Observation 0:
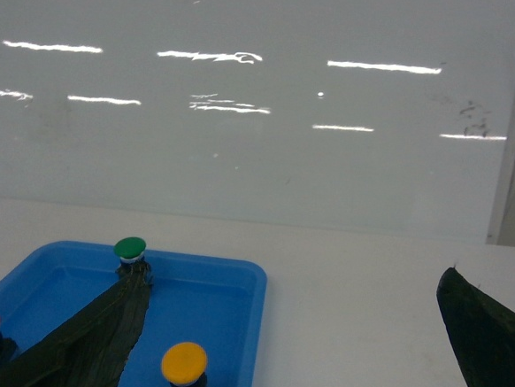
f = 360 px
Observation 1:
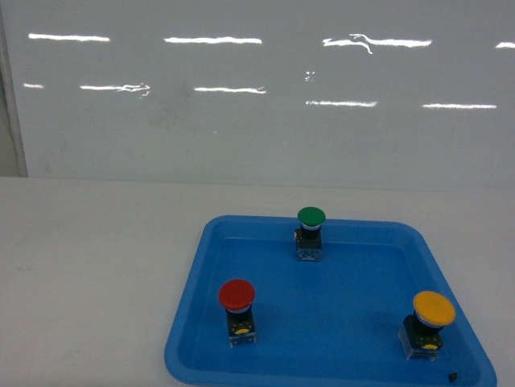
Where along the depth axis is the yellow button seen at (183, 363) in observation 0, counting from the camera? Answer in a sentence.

The yellow button seen at (183, 363) in observation 0 lies at roughly 29.7 centimetres from the camera.

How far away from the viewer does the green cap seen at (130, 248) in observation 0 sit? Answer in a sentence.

The camera is separated from the green cap seen at (130, 248) in observation 0 by 43.2 centimetres.

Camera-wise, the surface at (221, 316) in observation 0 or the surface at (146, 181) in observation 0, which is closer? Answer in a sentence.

Between the surface at (221, 316) in observation 0 and the surface at (146, 181) in observation 0, the one more in the foreground is the surface at (221, 316) in observation 0.

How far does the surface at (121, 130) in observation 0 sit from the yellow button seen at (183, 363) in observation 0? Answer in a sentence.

The yellow button seen at (183, 363) in observation 0 and the surface at (121, 130) in observation 0 sit about 47.7 centimetres from each other.

